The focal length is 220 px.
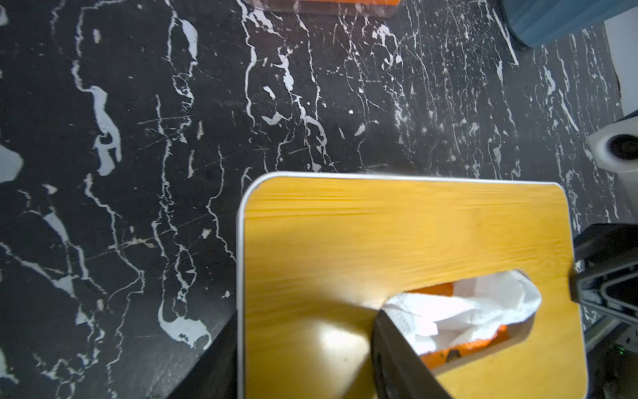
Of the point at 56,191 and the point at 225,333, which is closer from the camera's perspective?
the point at 225,333

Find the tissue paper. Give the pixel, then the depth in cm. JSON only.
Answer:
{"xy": [466, 307], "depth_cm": 10.4}

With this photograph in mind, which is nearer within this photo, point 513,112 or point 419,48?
point 419,48

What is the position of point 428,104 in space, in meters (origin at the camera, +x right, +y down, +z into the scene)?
(0.124, -0.090, 0.237)

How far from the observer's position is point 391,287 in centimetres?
9.1

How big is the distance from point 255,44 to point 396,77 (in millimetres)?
138

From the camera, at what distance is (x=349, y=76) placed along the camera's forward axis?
0.202 metres

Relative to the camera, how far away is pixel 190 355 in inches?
5.58

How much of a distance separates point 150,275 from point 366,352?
0.131 meters

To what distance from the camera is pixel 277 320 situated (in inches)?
2.94

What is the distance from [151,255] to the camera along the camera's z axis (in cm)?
13.8

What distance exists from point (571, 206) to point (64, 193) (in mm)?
564

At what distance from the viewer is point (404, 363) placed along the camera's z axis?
6.6cm

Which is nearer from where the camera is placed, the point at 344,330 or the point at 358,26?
the point at 344,330

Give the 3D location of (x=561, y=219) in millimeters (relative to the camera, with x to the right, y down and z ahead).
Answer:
(160, 15, 142)

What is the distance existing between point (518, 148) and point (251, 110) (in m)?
0.343

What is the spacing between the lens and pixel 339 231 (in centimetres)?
8.5

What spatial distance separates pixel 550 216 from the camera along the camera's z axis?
0.138 meters
